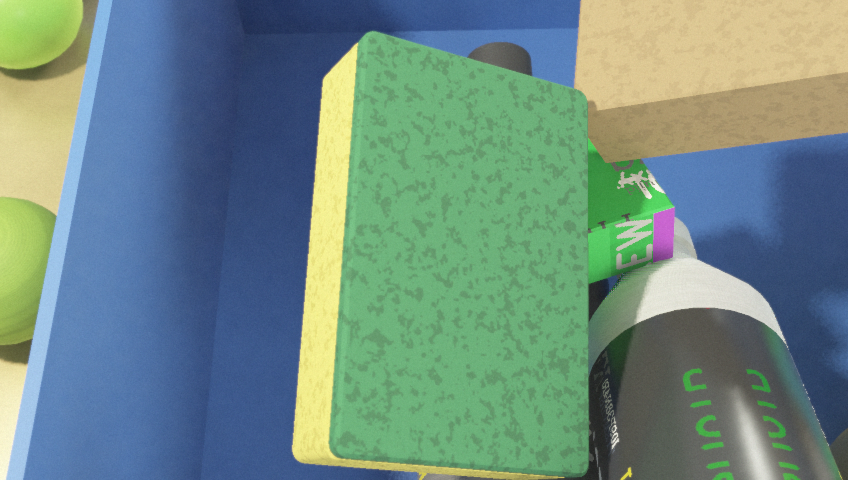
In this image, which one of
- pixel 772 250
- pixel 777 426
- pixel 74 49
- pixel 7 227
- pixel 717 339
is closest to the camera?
pixel 777 426

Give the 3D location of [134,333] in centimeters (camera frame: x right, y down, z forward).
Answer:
(-9.2, 3.0, 30.8)

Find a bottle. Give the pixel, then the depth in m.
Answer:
(697,380), 0.265 m

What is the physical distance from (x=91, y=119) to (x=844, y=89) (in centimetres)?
21.0

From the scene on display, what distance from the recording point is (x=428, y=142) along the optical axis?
26.4 cm

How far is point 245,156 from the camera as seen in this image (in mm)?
465

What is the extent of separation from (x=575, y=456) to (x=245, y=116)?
0.908 feet

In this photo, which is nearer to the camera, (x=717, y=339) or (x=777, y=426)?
(x=777, y=426)

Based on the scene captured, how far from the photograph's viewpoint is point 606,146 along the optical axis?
1.039 ft

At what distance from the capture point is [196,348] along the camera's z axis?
0.39m

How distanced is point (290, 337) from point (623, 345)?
174 millimetres

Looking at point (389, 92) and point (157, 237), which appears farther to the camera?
point (157, 237)

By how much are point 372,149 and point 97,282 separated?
8.9cm

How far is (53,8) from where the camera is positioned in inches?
18.15

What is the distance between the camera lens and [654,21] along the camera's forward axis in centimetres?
30.0

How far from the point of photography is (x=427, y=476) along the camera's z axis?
33.5cm

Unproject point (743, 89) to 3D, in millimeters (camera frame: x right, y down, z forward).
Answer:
(91, -43, 277)

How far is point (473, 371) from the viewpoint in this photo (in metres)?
0.25
